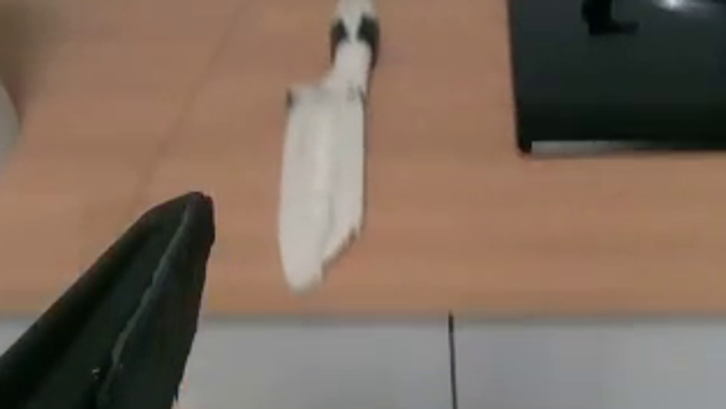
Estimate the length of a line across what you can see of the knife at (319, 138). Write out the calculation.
Real size ≈ 3.9 cm
Edges: (282, 136), (363, 142)
Size in the image = √((363 - 282)² + (142 - 136)²) = 81 px
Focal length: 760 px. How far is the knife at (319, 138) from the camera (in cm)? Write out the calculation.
Depth = focal length × real size / size in the image = 760 × 3.9 / 81 = 36.6 cm
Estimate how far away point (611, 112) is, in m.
0.382
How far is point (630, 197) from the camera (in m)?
0.339
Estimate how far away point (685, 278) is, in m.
0.310
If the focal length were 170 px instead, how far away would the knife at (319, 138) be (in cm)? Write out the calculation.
Depth = focal length × real size / size in the image = 170 × 3.9 / 81 = 8.2 cm
